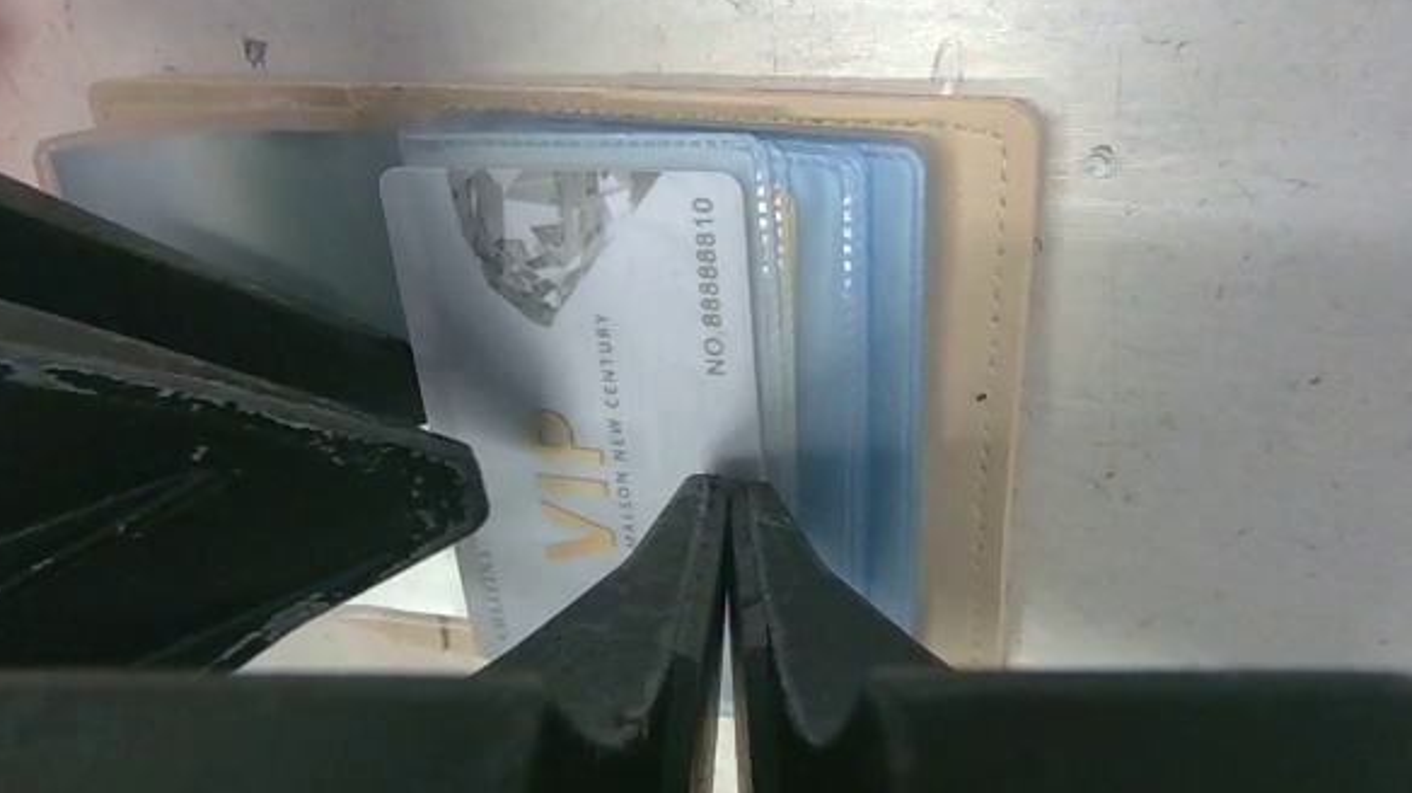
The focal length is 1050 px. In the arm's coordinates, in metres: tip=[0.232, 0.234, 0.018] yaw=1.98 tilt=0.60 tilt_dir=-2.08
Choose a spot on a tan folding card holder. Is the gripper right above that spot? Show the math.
Tan folding card holder: pixel (970, 131)
Where the gripper would land: (758, 459)
Gap right in the picture: about 0.028 m
Gap up in the picture: about 0.052 m
Picture right, in the arm's axes = (cos(yaw), sin(yaw)) = (cos(1.98), sin(1.98)) = (-0.398, 0.917)
Picture up, in the arm's axes = (-sin(yaw), cos(yaw)) = (-0.917, -0.398)
Move = gap right * picture right + gap up * picture up = 0.028 * (-0.398, 0.917) + 0.052 * (-0.917, -0.398) = (-0.059, 0.005) m
Goal = tip + move = (0.232, 0.234) + (-0.059, 0.005) = (0.173, 0.239) m
Length of the move = sqrt((-0.059)^2 + 0.005^2) = 0.059 m
Lined up (within 0.02 m)? 0.059 >= 0.02, so no
